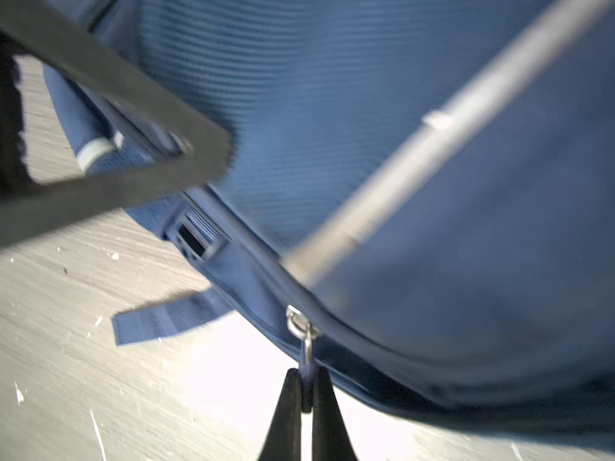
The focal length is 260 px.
[INFO] closer one (the point at 266,81, the point at 349,421): The point at 266,81
[INFO] the point at 97,359 z-depth: 24 cm
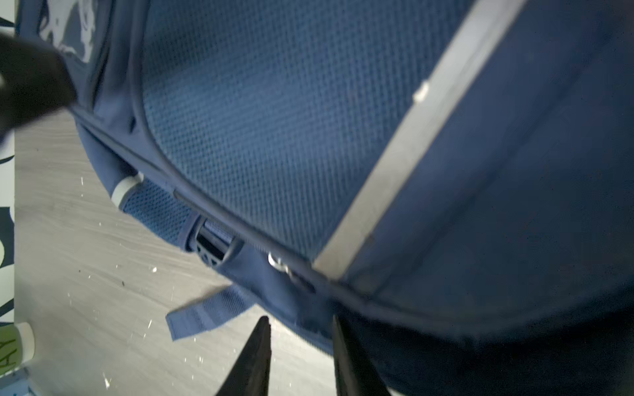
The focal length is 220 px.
[INFO] closer one (the point at 197,345, the point at 205,150): The point at 205,150
[INFO] the point at 283,164 z-depth: 8 cm
